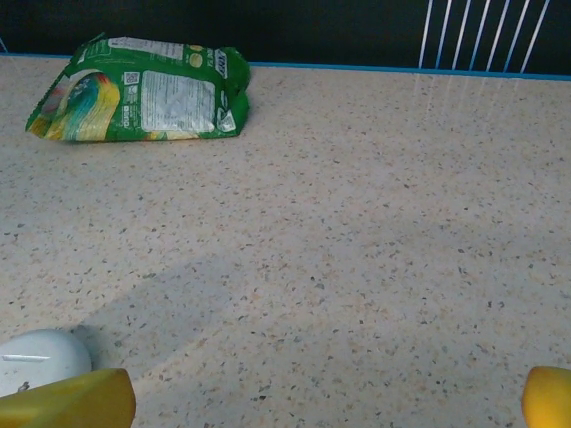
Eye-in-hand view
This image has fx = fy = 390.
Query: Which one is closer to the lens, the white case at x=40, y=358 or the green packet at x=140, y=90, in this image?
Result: the white case
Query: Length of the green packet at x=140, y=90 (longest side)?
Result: about 15.9 cm
